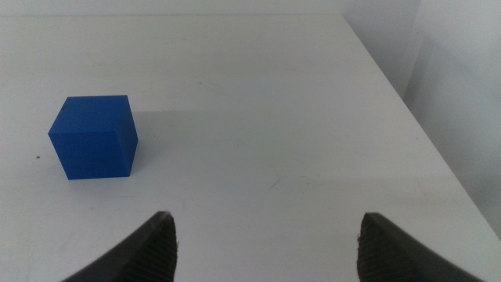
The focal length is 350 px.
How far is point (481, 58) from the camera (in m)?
0.467
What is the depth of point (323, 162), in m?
0.325
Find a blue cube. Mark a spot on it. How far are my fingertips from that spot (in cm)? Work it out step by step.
Where the fingertips would meet: pixel (270, 234), depth ≈ 11.9 cm
Blue cube: pixel (95, 136), depth ≈ 27.5 cm
Forward = object depth - fingertip depth = 27.5 - 11.9 = 15.6 cm
Right of the fingertips ≈ -12.7 cm
Down from the fingertips ≈ -3.4 cm
Total distance = sqrt(forward^2 + right^2 + down^2) = sqrt(15.6^2 + (-12.7)^2 + (-3.4)^2) = 20.4 cm
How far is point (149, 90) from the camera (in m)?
0.413
